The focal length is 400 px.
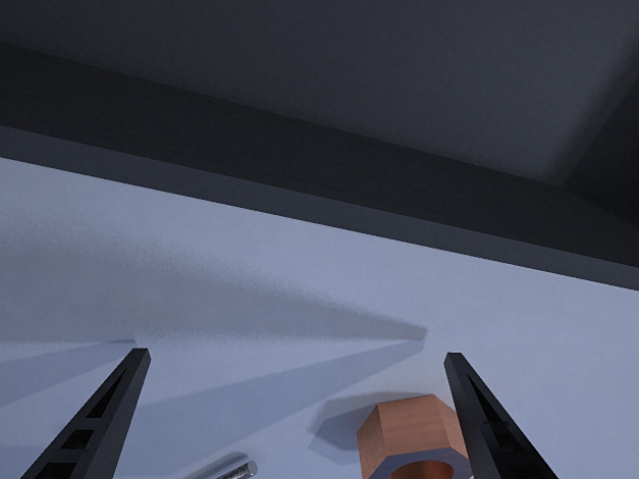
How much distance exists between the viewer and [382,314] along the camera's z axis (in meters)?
0.107

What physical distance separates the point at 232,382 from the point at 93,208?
66 millimetres

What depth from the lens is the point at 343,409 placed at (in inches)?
5.20

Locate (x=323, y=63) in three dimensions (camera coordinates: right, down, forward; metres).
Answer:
(0.001, -0.030, 0.067)

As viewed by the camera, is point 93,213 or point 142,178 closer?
point 142,178

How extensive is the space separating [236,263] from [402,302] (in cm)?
4.4

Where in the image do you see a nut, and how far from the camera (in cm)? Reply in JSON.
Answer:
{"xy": [413, 440], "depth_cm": 11.9}

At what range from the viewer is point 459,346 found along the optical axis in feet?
0.381

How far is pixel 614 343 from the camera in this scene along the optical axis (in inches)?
4.69

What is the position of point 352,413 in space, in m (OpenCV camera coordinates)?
(0.011, 0.058, 0.134)

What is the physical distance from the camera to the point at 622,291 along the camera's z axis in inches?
4.19

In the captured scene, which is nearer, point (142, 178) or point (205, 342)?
point (142, 178)

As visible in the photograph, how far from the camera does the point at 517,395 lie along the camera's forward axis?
13.2 cm

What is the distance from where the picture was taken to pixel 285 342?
112 millimetres

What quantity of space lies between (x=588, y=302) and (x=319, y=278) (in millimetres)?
74

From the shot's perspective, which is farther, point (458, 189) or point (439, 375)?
point (439, 375)

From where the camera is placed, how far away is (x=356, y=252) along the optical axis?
9.4cm
